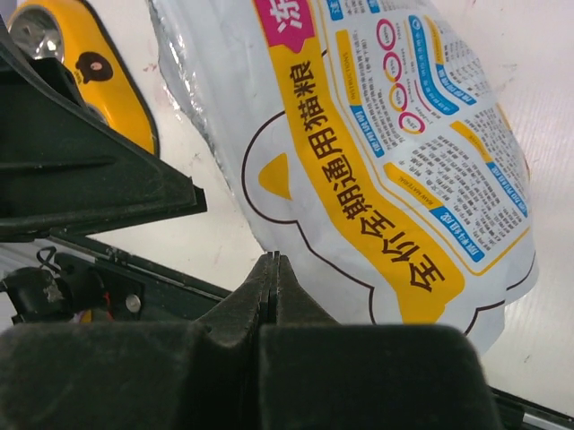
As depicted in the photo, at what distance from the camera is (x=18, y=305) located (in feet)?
1.462

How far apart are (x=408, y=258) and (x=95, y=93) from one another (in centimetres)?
49.0

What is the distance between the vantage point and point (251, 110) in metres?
0.158

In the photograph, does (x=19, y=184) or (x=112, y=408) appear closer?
(x=112, y=408)

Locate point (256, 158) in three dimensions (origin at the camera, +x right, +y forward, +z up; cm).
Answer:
(-1.5, 16.3, 2.7)

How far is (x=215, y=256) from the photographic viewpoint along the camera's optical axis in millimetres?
496

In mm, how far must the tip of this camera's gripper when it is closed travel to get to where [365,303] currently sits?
52

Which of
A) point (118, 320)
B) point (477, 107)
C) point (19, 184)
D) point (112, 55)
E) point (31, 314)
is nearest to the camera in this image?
point (19, 184)

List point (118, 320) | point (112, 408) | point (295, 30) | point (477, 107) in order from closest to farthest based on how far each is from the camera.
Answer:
1. point (112, 408)
2. point (295, 30)
3. point (477, 107)
4. point (118, 320)

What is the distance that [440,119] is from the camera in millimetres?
224

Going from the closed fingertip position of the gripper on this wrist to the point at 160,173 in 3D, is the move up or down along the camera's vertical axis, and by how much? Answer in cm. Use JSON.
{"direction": "up", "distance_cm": 3.9}

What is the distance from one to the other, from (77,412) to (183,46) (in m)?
0.142

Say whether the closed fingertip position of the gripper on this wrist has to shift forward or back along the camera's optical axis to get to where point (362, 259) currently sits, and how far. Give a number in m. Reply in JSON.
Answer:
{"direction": "forward", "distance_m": 0.024}

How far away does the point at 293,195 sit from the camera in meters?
0.173

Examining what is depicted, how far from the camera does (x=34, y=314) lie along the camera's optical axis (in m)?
0.455

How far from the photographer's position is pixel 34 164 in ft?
0.462

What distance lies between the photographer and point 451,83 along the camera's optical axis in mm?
241

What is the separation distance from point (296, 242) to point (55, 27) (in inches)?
22.39

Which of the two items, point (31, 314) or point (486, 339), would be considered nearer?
point (486, 339)

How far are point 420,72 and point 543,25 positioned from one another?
0.684ft

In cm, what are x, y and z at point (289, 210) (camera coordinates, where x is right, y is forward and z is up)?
(0.0, 17.1, 0.3)

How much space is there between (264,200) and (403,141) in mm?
99

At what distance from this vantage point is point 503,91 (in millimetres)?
348

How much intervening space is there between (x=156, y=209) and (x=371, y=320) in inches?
4.39

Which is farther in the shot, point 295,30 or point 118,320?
point 118,320

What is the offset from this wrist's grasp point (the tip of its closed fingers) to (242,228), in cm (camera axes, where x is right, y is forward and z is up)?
(-5.7, 32.6, 0.4)

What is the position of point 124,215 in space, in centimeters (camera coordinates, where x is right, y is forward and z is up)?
(-7.0, 14.8, 0.1)
